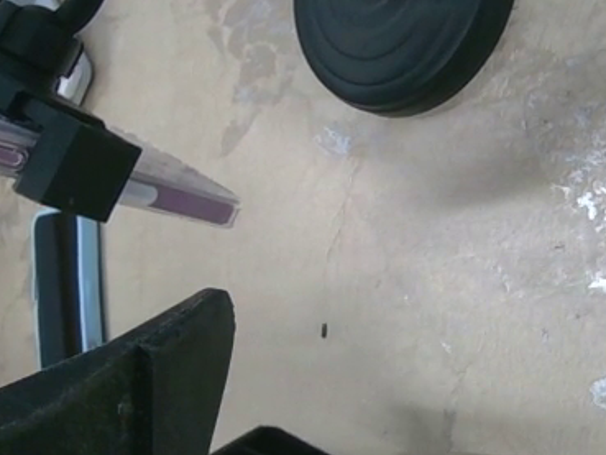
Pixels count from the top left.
depth check: the spot at pixel column 596, row 281 vs the spot at pixel column 82, row 312, which is farther Answer: the spot at pixel column 82, row 312
distance camera the spot at pixel column 209, row 240 Answer: 40.3cm
What is the depth value of the spot at pixel column 224, row 27? Answer: 39.3cm
Which is closest to the camera between the spot at pixel column 329, row 7 and the spot at pixel column 28, row 306? Answer: the spot at pixel column 329, row 7
distance from camera to the spot at pixel column 472, row 429? Answer: 27.1cm
